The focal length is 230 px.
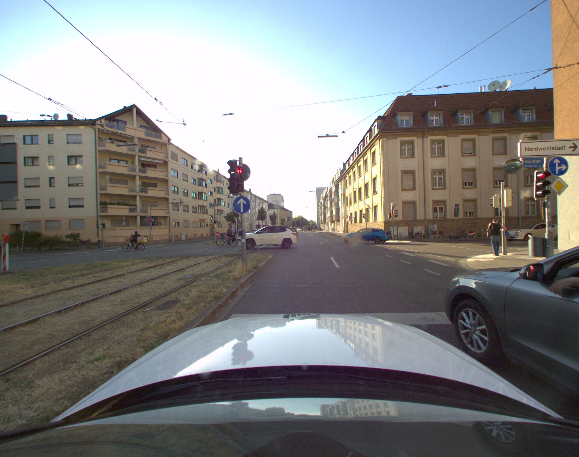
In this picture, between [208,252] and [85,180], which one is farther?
[85,180]

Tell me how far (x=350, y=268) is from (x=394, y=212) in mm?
17043

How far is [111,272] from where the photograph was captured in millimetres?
8910

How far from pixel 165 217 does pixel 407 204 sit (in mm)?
34251

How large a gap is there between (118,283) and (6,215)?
40.1m

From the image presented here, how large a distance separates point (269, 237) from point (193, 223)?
108ft

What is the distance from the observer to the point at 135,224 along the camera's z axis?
108 ft

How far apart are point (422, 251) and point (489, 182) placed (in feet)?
62.0

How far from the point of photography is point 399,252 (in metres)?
12.5

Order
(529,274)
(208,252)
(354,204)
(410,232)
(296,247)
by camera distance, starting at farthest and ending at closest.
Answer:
(354,204), (410,232), (296,247), (208,252), (529,274)

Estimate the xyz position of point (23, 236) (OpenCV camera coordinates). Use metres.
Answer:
(-26.18, 0.80, 23.60)

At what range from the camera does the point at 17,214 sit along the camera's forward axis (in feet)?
102

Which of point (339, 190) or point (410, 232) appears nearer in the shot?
point (410, 232)

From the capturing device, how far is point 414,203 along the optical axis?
24.5 meters

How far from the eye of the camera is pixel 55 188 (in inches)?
1217

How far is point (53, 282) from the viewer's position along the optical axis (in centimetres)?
713

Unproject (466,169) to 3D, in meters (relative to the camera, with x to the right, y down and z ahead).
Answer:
(19.35, -6.36, 23.91)

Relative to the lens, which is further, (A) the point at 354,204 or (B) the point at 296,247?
(A) the point at 354,204

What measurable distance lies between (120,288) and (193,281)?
1692 mm

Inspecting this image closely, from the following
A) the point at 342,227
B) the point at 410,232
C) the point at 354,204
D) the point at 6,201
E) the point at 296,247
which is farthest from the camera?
the point at 342,227

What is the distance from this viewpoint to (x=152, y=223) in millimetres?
28946

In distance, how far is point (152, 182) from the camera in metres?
35.2

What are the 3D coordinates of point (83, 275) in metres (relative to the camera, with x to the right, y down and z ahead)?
(-7.16, 1.62, 8.27)
